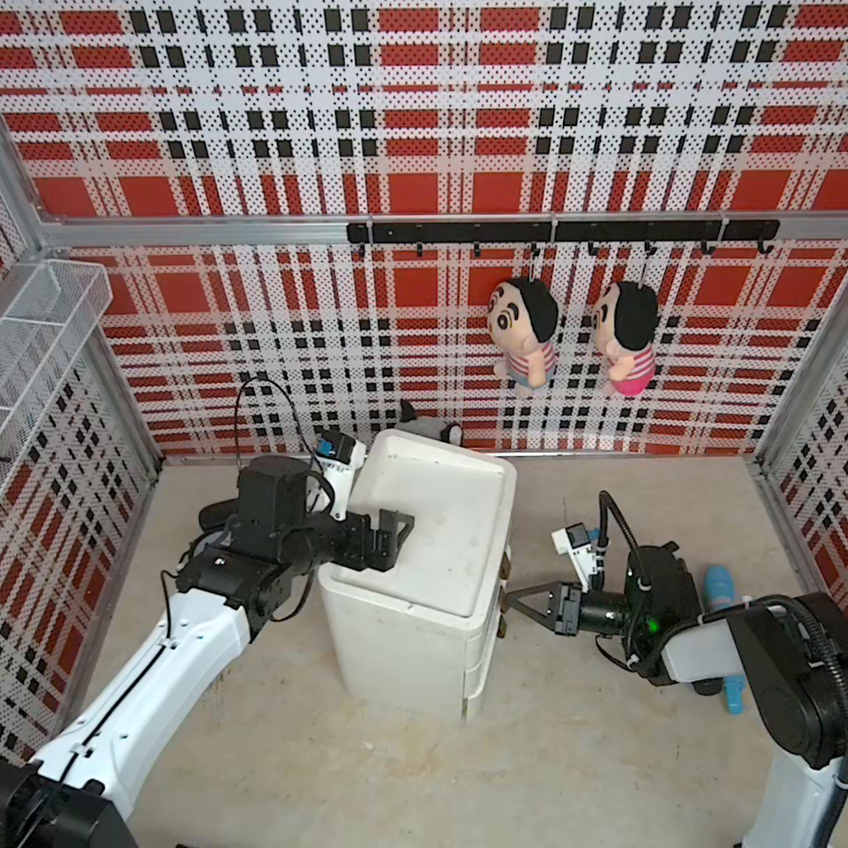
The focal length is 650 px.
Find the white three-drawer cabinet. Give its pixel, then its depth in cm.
(421, 632), 73.3 cm
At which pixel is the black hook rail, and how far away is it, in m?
(478, 233), 0.905 m
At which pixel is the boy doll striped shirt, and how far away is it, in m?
(523, 313), 0.927 m
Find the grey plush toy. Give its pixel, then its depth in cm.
(448, 431), 97.4 cm
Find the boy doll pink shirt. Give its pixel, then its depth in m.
(628, 315), 0.949 m
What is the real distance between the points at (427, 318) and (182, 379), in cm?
44.9
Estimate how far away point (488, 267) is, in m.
0.988
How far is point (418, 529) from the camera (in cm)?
82.3
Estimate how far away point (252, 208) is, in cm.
90.7
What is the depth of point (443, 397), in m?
1.202
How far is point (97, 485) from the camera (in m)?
1.096
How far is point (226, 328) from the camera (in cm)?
106.7
